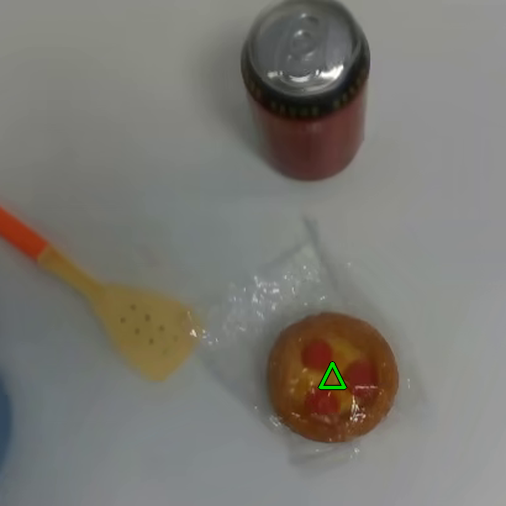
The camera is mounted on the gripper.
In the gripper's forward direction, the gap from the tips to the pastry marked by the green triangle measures ten inches.
